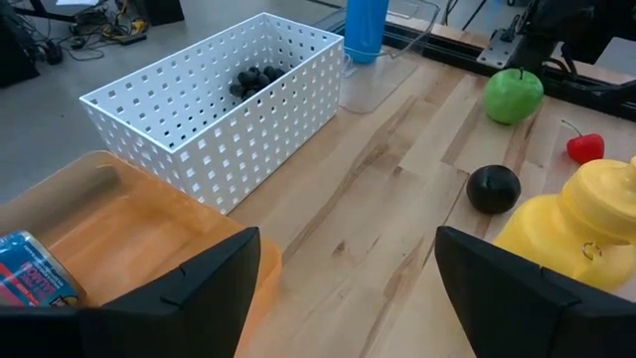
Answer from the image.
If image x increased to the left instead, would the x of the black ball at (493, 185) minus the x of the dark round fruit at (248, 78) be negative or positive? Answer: Negative.
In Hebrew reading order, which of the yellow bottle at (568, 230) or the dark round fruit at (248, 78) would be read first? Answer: The yellow bottle.
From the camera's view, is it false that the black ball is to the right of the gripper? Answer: No.
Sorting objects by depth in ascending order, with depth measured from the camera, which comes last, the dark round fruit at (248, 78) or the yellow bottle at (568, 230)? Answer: The dark round fruit.
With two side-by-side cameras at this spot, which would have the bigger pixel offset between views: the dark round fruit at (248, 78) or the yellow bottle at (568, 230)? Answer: The yellow bottle.
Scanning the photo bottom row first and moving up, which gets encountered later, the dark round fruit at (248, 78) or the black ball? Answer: The dark round fruit.
